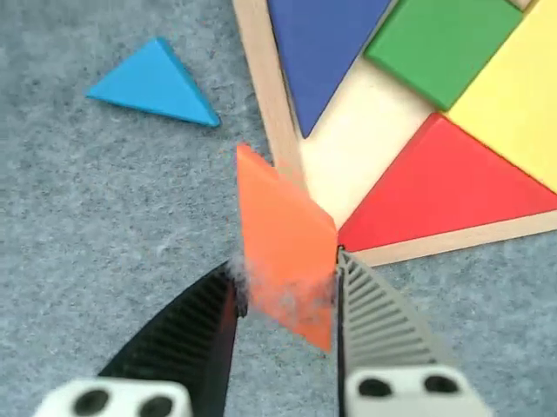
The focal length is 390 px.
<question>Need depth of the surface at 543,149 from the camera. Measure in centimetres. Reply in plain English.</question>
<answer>The surface at 543,149 sits about 14.3 centimetres away.</answer>
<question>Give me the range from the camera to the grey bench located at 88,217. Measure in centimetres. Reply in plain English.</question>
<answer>17.0 centimetres or so.</answer>
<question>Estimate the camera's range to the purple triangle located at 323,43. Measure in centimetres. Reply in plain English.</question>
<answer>Close to 12.8 centimetres.</answer>
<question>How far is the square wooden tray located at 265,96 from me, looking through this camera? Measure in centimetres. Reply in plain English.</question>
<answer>13.6 centimetres, roughly.</answer>
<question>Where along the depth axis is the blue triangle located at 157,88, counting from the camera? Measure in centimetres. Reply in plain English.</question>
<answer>13.5 centimetres from the camera.</answer>
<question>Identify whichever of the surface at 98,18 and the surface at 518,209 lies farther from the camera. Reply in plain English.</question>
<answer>The more distant is the surface at 518,209.</answer>
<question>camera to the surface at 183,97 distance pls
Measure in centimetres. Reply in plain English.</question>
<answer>I'd estimate 13.6 centimetres.</answer>
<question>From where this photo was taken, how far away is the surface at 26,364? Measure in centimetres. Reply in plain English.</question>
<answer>The depth is 21.2 centimetres.</answer>
